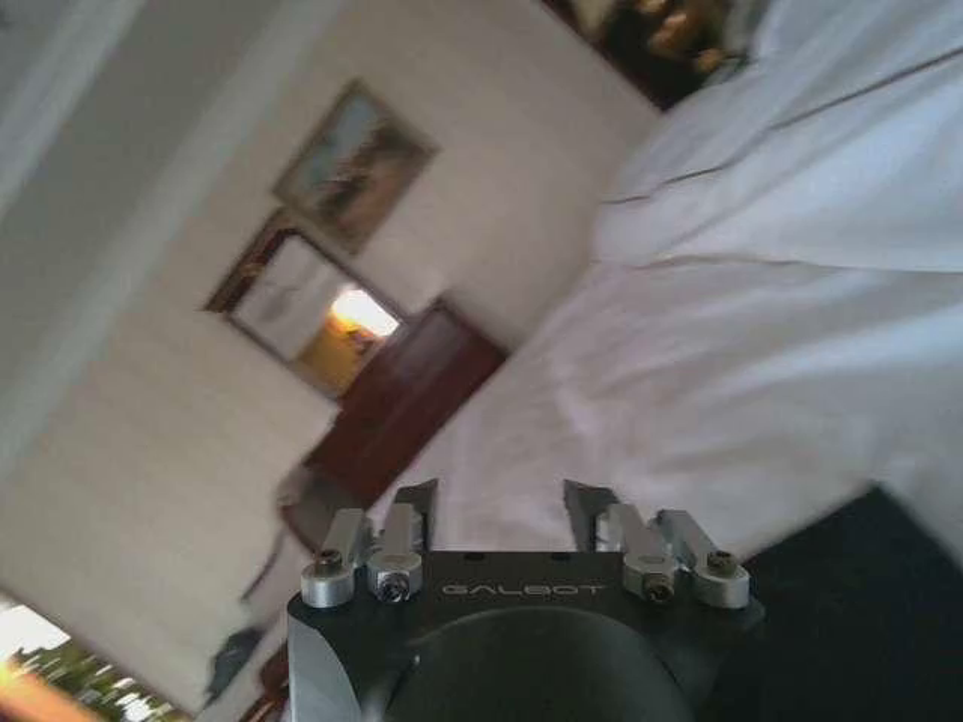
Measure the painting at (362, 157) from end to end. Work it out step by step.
Real size ≈ 78.3 cm
Opposite edges: (312, 222), (396, 114)
Size in the image = sqrt((396 - 312)^2 + (222 - 114)^2) = 137 px
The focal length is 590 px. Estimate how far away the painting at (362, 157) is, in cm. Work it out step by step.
Depth = focal length * real size / size in the image = 590 * 78.3 / 137 = 337.2 cm
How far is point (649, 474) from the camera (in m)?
0.52
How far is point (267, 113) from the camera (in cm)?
333.9
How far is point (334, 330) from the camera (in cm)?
350.6
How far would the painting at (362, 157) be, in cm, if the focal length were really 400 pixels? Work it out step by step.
Depth = focal length * real size / size in the image = 400 * 78.3 / 137 = 228.6 cm
